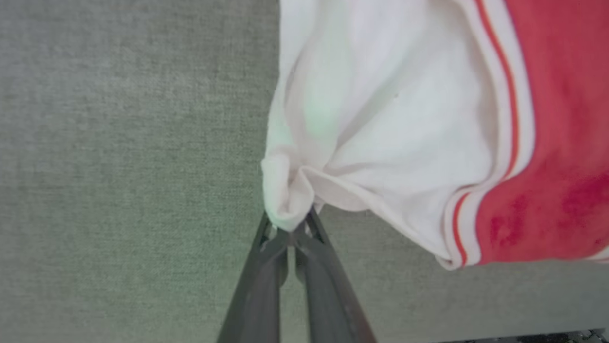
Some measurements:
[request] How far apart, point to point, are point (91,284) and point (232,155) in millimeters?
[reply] 83mm
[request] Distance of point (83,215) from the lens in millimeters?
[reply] 104mm
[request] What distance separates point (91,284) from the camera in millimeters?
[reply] 112mm
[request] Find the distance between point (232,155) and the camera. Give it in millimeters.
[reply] 104mm
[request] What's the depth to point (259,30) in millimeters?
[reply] 96mm
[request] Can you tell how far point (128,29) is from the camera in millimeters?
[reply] 91mm
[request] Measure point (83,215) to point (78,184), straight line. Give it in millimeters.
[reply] 13mm
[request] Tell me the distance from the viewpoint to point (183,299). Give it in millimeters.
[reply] 118mm
